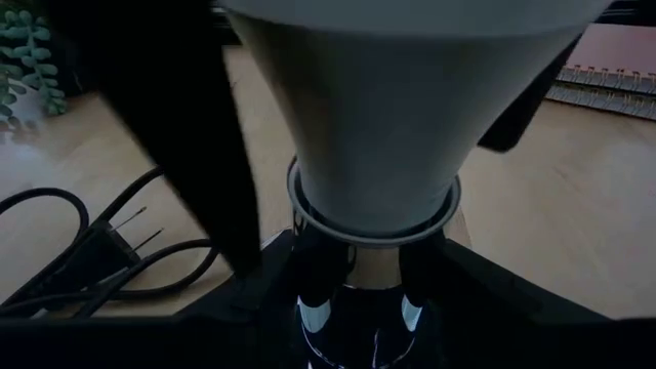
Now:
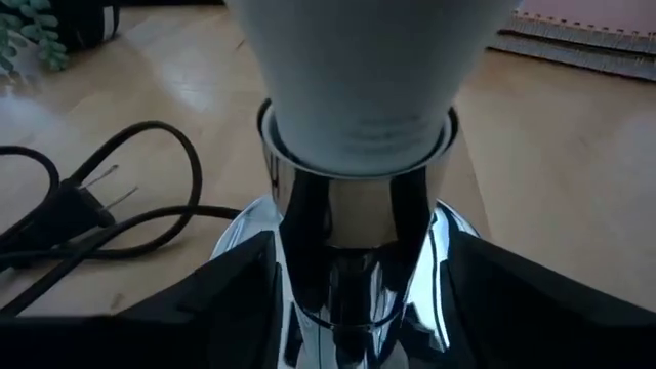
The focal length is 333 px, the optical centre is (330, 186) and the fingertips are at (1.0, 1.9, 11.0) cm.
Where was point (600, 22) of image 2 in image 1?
[599, 63]
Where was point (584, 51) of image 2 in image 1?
[586, 91]
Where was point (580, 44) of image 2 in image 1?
[580, 84]
